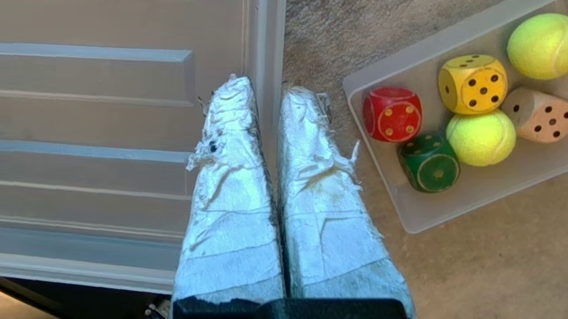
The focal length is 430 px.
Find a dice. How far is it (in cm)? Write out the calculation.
Pixel: (472, 83)
Opposite edges: (473, 54), (473, 114)
Span in the image = 114 − 54 = 60 px
Actual span ≈ 6.2 cm
Depth = focal length × actual span ÷ span in the image = 430 × 6.2 ÷ 60 = 44.4 cm
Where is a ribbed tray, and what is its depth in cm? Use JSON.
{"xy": [1, 79], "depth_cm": 26.1}
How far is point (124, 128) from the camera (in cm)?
26.2
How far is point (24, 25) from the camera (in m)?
0.247
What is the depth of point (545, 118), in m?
0.428
